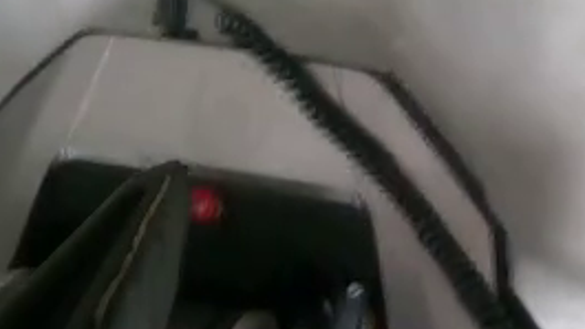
Input: Camera distance of the point at <365, 100>?
Output: 52.9 centimetres
Input: Depth reading at the point at <356, 120>?
Output: 52.5 centimetres
Input: Between the point at <144, 56> and the point at <365, 100>, what's the distance?
Output: 17.4 centimetres
Input: Give me the range from the camera to the point at <274, 268>.
Output: 55.1 centimetres
Input: Find the distance between the point at <356, 120> and the point at <310, 115>.
Output: 3.4 centimetres
Input: Where along the depth axis is the point at <429, 283>, counting from the camera?
Output: 52.0 centimetres
Input: How far is the point at <144, 56> from me, looking through this camera?
Output: 57.8 centimetres
Input: Need depth of the point at <144, 122> from the camera.
Output: 57.9 centimetres
